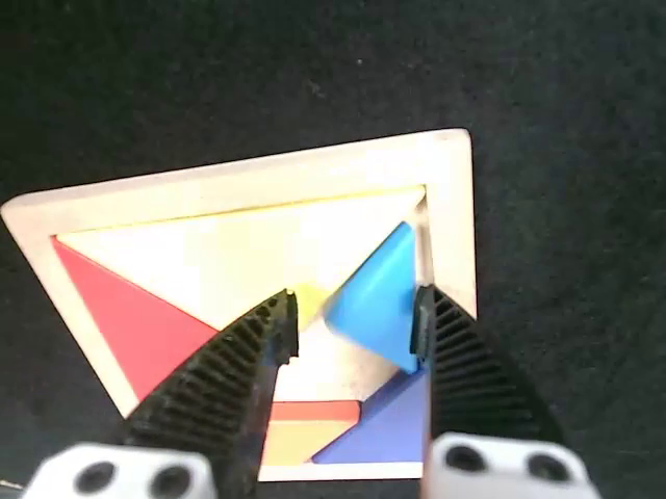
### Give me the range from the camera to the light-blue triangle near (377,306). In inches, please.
5.2 inches.

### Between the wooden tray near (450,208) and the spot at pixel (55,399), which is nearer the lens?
That's the wooden tray near (450,208).

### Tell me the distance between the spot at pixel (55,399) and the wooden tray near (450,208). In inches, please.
My estimate is 6.1 inches.

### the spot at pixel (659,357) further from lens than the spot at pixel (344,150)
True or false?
True.

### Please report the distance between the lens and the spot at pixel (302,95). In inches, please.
Maybe 4.5 inches.

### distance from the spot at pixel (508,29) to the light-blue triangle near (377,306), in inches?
Looks like 3.0 inches.

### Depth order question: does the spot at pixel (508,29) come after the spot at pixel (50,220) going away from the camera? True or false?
False.

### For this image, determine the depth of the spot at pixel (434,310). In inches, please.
Depth: 4.6 inches.

